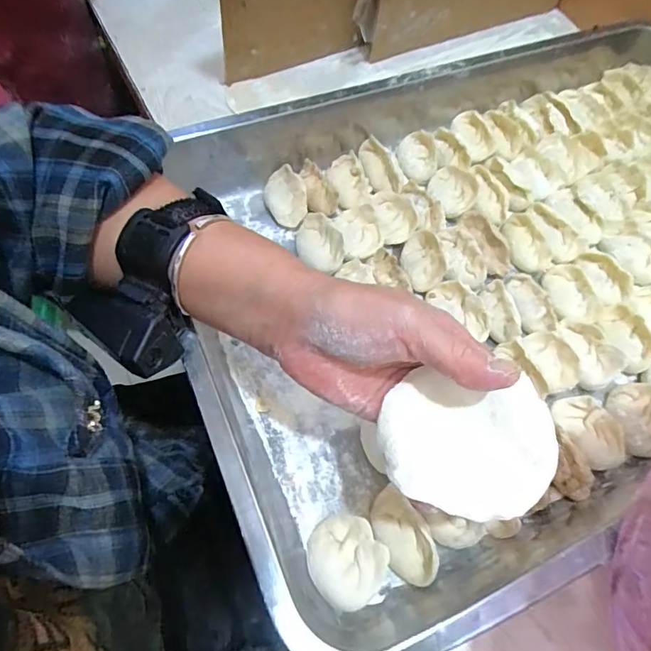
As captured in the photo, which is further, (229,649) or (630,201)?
(630,201)

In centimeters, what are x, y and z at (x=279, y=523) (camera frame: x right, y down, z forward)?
(-3.0, 12.9, 31.7)

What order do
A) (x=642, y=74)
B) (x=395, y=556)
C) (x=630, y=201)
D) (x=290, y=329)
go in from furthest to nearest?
1. (x=642, y=74)
2. (x=630, y=201)
3. (x=395, y=556)
4. (x=290, y=329)

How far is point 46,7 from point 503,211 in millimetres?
598

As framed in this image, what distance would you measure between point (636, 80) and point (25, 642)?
68.1cm

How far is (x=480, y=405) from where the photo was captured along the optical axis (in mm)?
248

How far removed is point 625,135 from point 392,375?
0.416 metres

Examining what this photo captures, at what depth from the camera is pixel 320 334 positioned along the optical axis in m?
0.231

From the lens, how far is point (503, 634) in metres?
0.300

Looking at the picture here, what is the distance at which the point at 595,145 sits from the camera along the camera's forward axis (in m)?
0.477

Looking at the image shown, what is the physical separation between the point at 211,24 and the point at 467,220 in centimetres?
43.2

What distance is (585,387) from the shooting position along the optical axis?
14.56 inches

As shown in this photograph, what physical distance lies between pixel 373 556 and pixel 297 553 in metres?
0.053

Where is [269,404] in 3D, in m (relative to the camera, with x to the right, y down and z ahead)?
(-0.041, 0.058, 0.352)

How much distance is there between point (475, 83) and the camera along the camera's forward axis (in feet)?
1.652

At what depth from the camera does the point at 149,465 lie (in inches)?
15.22

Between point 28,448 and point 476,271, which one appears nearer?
point 28,448

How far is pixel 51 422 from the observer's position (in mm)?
215

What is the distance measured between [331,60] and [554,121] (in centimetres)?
26.2

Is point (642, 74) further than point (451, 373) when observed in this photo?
Yes

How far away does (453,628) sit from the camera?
0.241m

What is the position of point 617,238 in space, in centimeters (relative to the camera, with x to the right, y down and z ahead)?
(26.3, -7.9, 43.2)

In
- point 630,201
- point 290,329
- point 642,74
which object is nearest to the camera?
point 290,329
